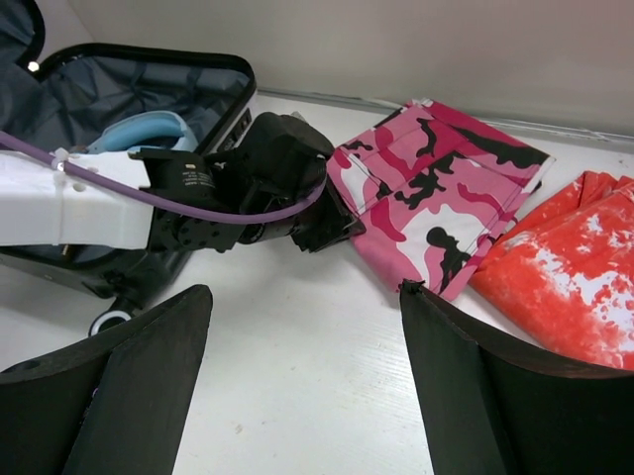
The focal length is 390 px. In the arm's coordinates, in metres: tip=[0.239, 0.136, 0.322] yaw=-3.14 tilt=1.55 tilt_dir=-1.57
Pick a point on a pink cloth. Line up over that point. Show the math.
Pink cloth: at (434, 182)
Spot straight below the gripper: (351, 448)
Gap right in the picture ≈ 0.132 m
Gap up in the picture ≈ 0.312 m
Picture right, in the arm's axes = (cos(yaw), sin(yaw)) = (cos(-3.14), sin(-3.14)) = (-1.000, -0.002)
Picture up, in the arm's axes = (-sin(yaw), cos(yaw)) = (0.002, -1.000)
Move = gap right × picture right + gap up × picture up = 0.132 × (-1.000, -0.002) + 0.312 × (0.002, -1.000) = (-0.131, -0.312) m
New position = tip + move = (0.239, 0.136) + (-0.131, -0.312) = (0.108, -0.176) m
Distance to move = √((-0.131)² + (-0.312)²) = 0.338 m
Already lined up (within 0.02 m)? 0.338 ≥ 0.02, so no
